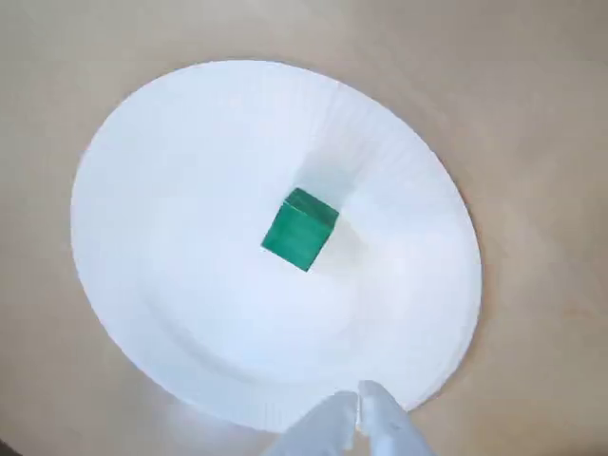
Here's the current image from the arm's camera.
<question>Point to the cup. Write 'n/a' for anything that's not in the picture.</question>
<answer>n/a</answer>
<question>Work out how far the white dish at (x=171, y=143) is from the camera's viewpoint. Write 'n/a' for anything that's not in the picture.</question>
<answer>0.123 m</answer>
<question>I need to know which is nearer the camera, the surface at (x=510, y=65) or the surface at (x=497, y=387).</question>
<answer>the surface at (x=510, y=65)</answer>
